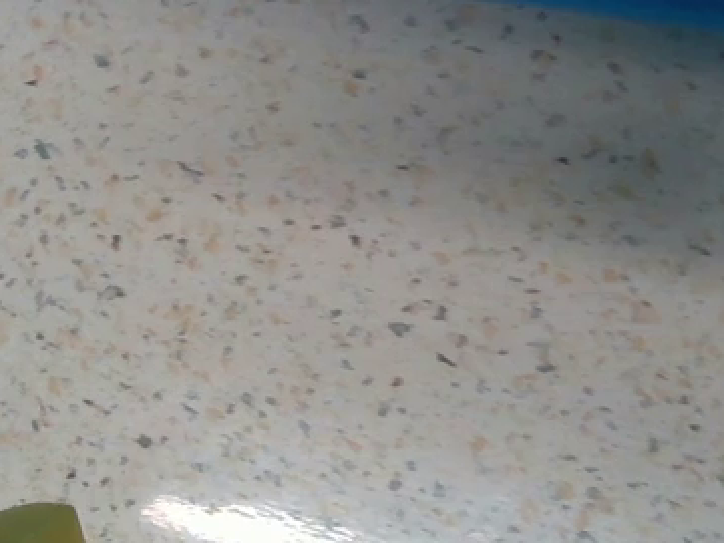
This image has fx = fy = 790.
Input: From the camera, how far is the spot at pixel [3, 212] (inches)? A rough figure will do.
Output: I'd say 8 inches.
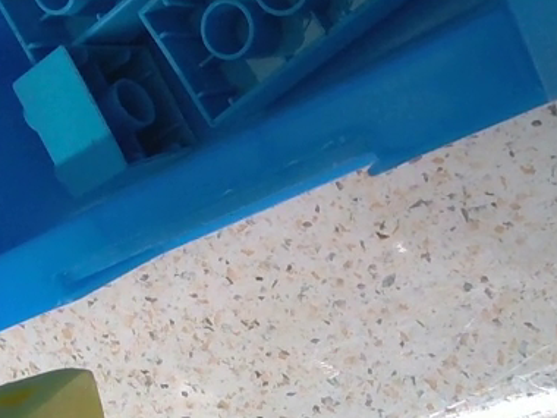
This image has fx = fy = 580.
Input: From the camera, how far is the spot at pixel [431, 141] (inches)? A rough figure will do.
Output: I'd say 3 inches.
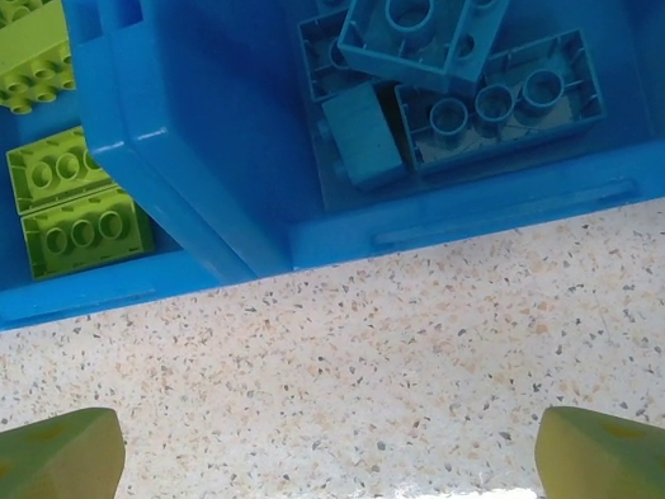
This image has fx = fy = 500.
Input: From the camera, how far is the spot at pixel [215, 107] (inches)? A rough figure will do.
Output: I'd say 5 inches.
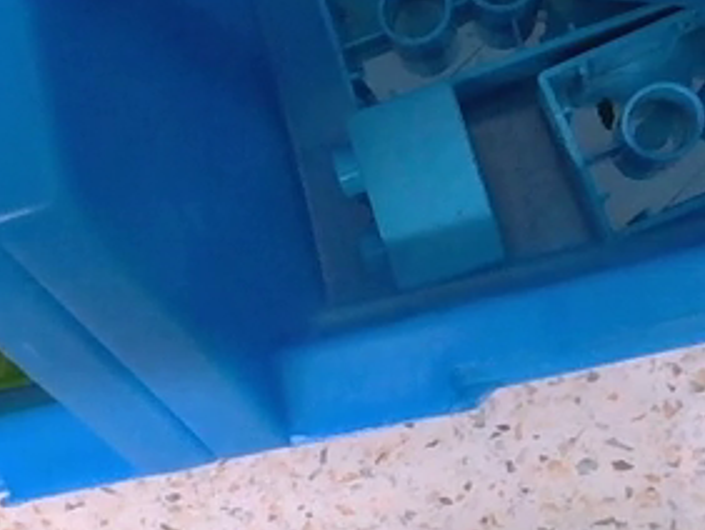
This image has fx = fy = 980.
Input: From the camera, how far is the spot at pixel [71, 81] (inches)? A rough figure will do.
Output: I'd say 4 inches.
